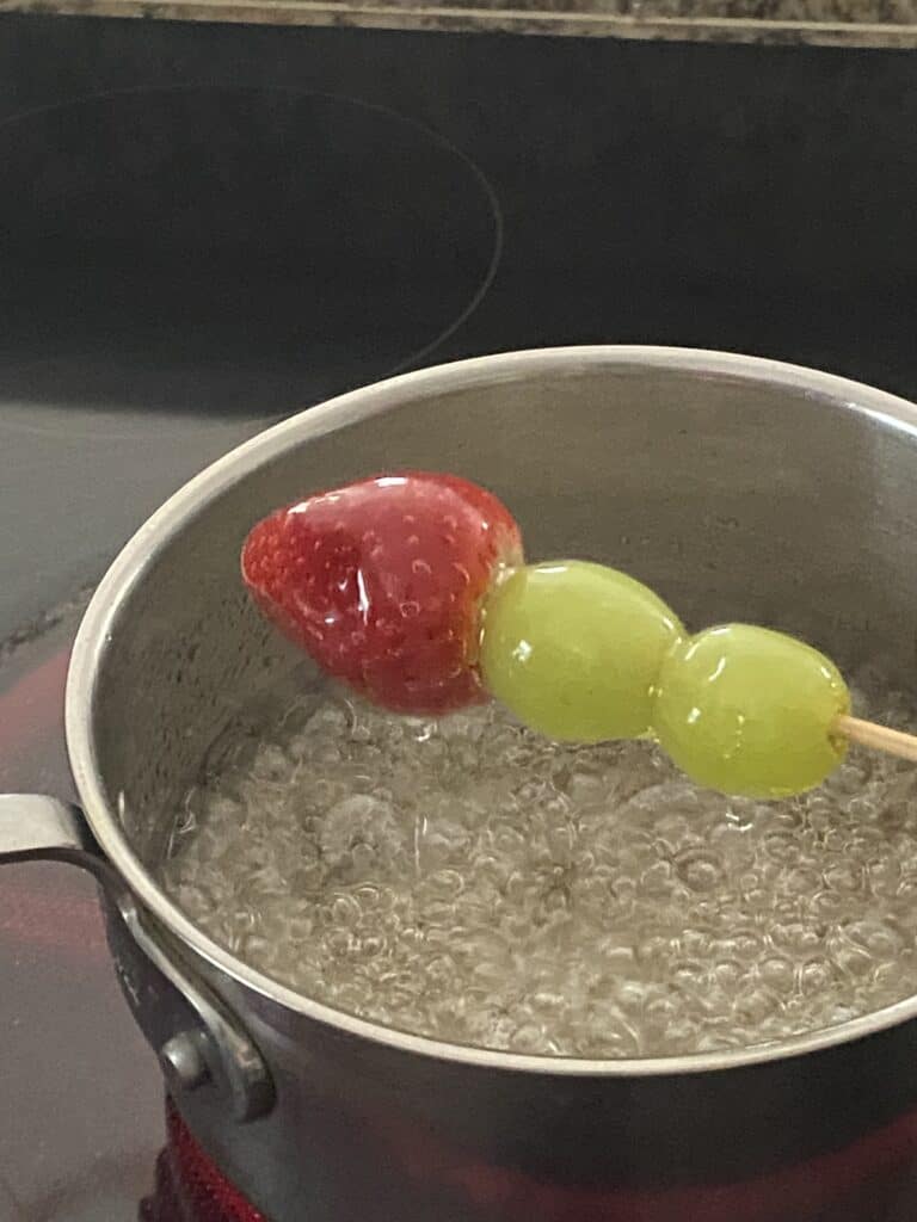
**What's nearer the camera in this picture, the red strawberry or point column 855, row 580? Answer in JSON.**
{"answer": "red strawberry"}

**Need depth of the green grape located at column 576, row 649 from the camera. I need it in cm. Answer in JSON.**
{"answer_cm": 34.0}

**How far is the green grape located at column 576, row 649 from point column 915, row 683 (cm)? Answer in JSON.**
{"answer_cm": 10.8}

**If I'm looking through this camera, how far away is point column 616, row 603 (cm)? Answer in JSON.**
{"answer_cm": 34.1}

